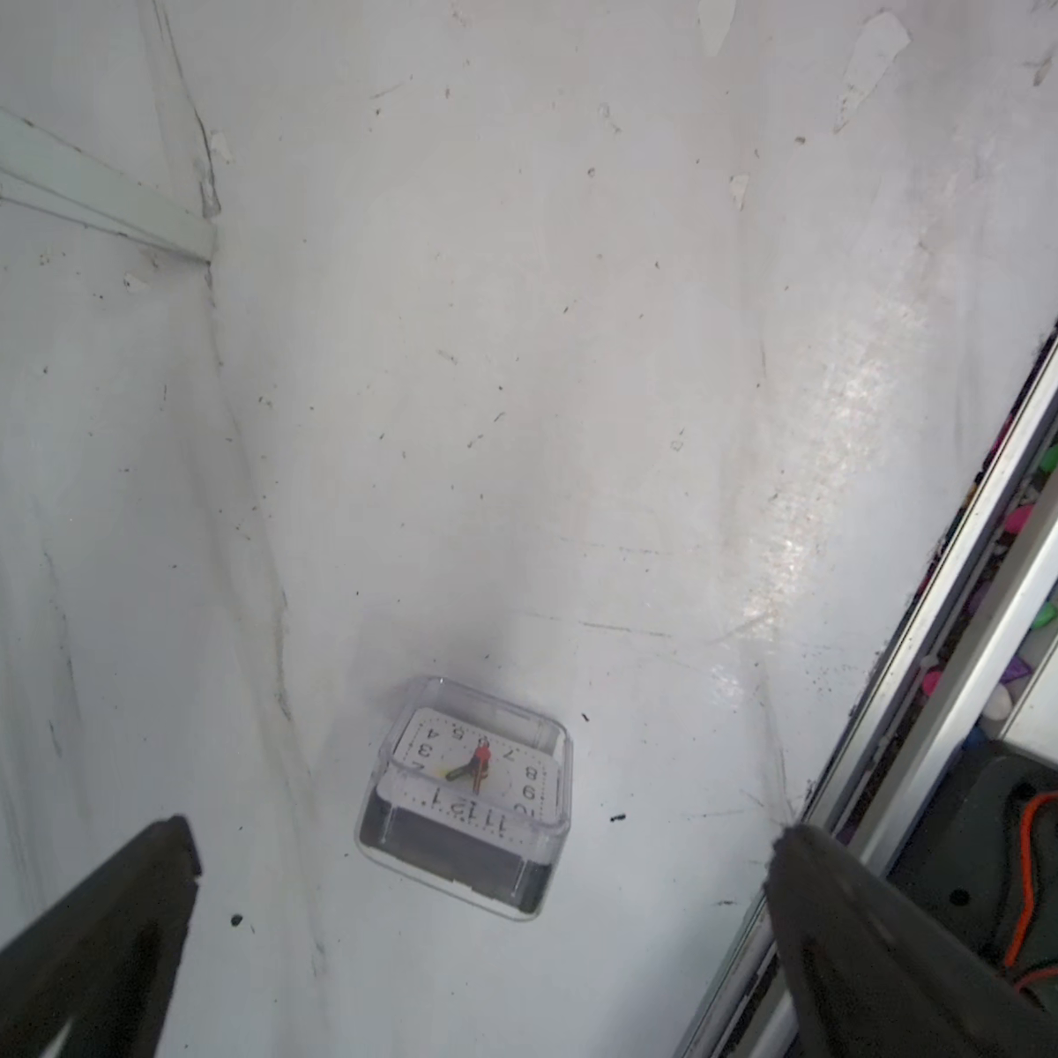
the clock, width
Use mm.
59
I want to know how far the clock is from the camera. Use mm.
175
